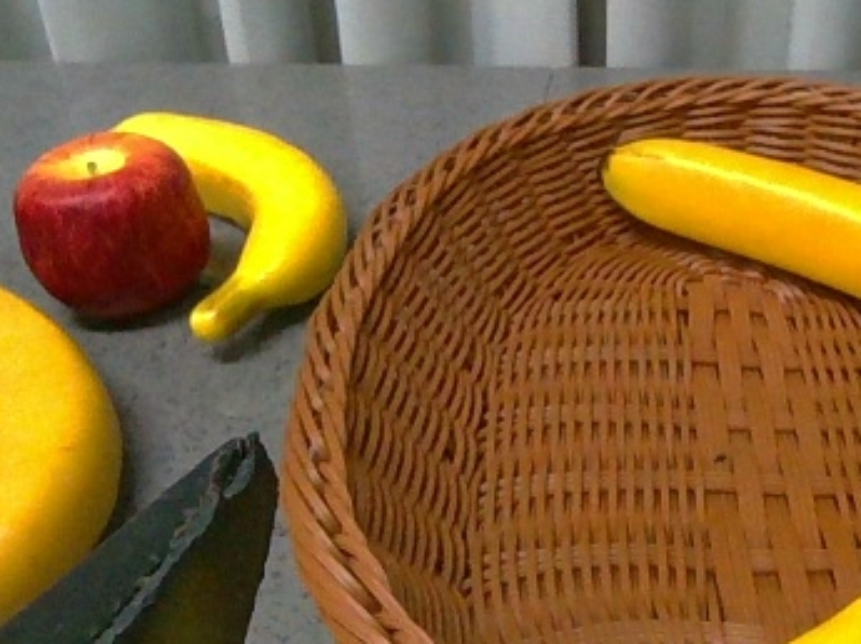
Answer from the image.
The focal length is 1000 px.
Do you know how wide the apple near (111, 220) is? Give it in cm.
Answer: 6.6
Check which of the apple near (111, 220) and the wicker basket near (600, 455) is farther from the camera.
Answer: apple
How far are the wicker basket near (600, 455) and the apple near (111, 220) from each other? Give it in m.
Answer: 0.198
